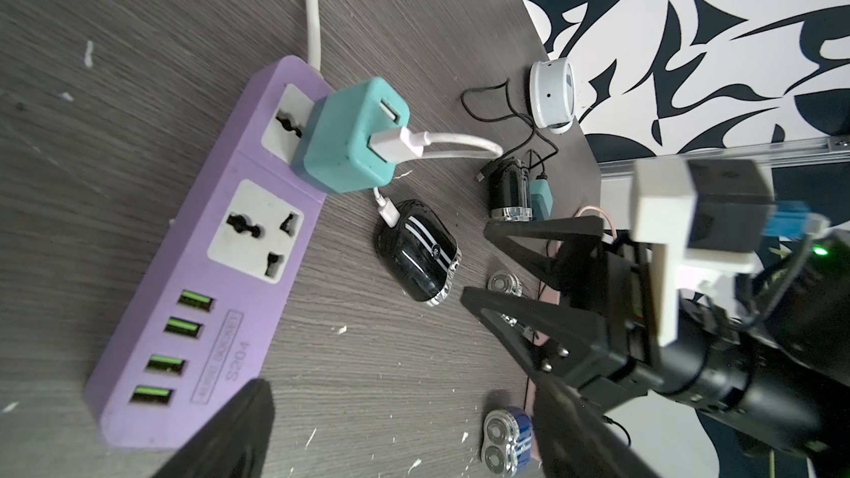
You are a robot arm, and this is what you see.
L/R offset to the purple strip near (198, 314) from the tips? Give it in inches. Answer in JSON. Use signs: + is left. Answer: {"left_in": 3}
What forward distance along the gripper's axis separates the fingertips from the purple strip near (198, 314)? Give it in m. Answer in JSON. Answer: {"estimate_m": 0.03}
